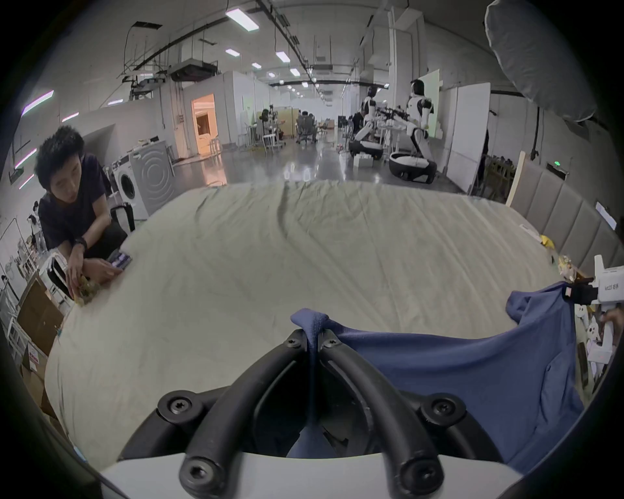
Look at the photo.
camera to the spot at pixel 281,290 distance pls
[m] Round it. Return JSON.
=> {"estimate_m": 0.3}
camera distance: the spot at pixel 165,179 less than the spot at pixel 341,198? Return JSON.
=> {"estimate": false}
Okay, how far behind the spot at pixel 307,203 does the spot at pixel 392,171 sit? [m] Round it. Return JSON.
=> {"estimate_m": 1.9}
What is the distance between the camera and the spot at pixel 153,207? [m] Round it. Return JSON.
=> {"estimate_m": 1.6}
What's the camera depth reading for the spot at pixel 233,134? [m] Round it. Return JSON.
=> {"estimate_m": 5.2}
Can you measure the spot at pixel 165,179 to the spot at pixel 392,171? [m] Round it. Return JSON.
=> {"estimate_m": 3.2}
